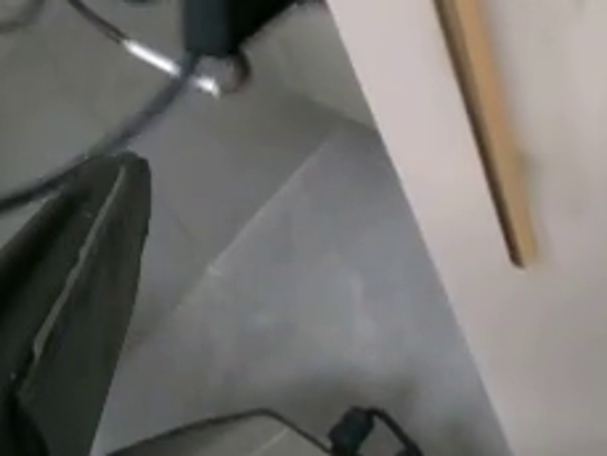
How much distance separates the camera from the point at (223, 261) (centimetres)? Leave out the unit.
107.1
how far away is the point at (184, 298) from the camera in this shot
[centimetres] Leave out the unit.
106.3
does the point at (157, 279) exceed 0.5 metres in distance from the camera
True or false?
true
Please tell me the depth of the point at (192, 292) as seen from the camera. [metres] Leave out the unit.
1.065
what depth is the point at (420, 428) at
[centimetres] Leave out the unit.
86.3
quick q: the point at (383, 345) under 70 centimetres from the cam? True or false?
false
